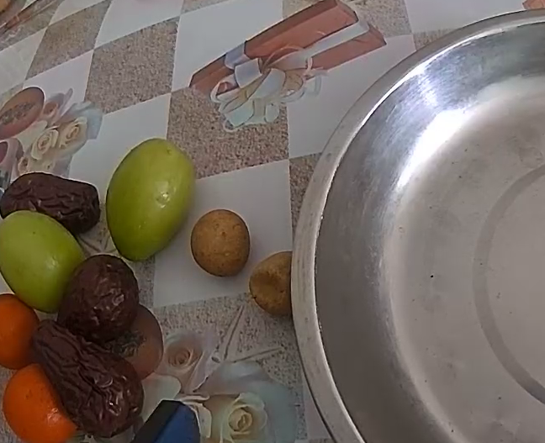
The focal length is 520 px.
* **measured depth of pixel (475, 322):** 0.17 m.
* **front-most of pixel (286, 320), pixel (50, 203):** Pixel (286, 320).
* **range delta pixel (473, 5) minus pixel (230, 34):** -0.04 m.
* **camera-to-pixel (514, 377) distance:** 0.16 m.
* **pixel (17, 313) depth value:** 0.21 m.
